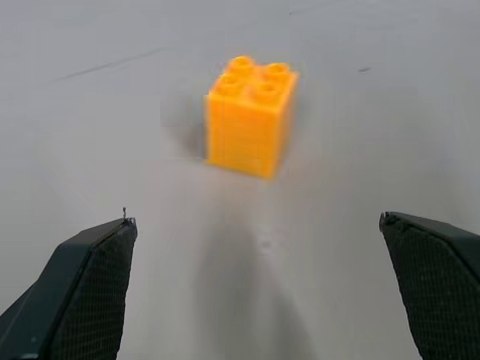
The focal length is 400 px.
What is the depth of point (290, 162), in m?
0.20
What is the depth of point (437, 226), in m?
0.08
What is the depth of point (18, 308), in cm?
6.1
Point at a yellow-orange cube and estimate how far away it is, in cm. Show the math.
Location: (250, 117)
Edges: (237, 171), (257, 62)
Apparent size = √((257 − 237)² + (171 − 62)²) = 111 px
Actual size ≈ 5.0 cm
Depth = focal length × actual size ÷ apparent size = 400 × 5.0 ÷ 111 = 18.0 cm
